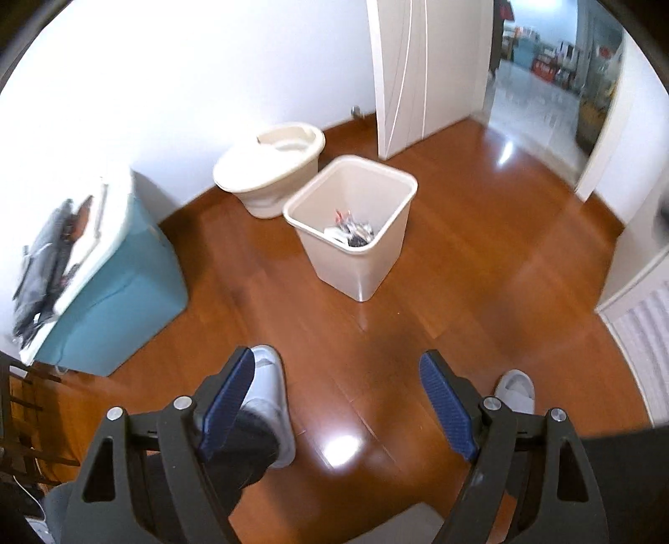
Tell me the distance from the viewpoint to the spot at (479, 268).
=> 65.5cm
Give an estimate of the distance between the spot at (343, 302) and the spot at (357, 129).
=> 87.8cm
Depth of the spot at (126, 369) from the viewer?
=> 63.8cm
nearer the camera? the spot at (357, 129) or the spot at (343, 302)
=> the spot at (343, 302)
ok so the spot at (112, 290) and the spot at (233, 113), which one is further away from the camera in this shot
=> the spot at (233, 113)
